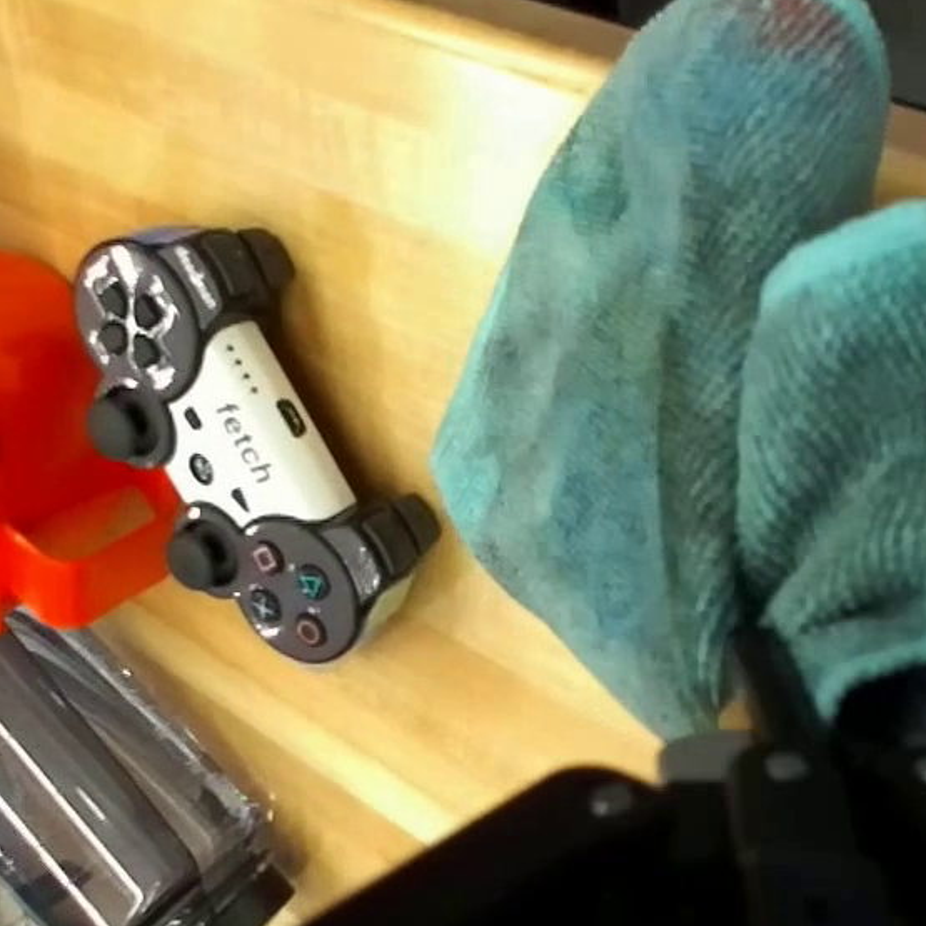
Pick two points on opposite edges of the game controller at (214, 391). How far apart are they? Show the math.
Physical span ≈ 13.0 cm
Endpoints: (127, 237), (356, 642)
Apparent span = sqrt((356 - 127)^2 + (642 - 237)^2) = 465 px
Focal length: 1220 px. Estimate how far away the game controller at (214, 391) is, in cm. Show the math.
Distance = focal length * physical span / apparent span = 1220 * 13.0 / 465 = 34.1 cm
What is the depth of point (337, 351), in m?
0.368
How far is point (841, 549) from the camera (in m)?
0.151
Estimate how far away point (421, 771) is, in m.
0.443
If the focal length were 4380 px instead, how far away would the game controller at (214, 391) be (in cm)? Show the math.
Distance = focal length * physical span / apparent span = 4380 * 13.0 / 465 = 122.5 cm
